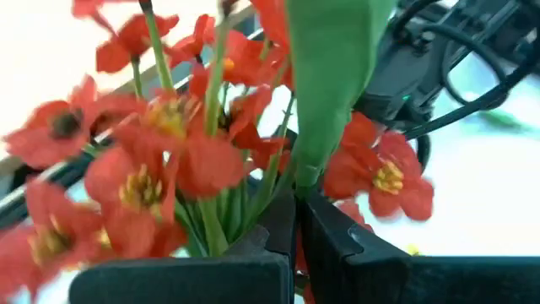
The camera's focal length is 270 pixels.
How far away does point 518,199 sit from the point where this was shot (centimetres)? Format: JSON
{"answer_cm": 39.0}
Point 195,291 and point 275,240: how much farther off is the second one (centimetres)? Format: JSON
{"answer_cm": 2.9}
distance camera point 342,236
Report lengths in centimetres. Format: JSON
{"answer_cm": 6.7}
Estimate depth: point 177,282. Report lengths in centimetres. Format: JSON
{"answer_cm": 3.6}
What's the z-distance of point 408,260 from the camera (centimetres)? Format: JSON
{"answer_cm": 3.5}
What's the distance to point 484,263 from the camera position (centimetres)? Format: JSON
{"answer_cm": 3.5}
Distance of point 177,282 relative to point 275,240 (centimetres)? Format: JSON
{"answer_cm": 3.3}
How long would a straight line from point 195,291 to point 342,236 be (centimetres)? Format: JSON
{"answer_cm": 4.1}
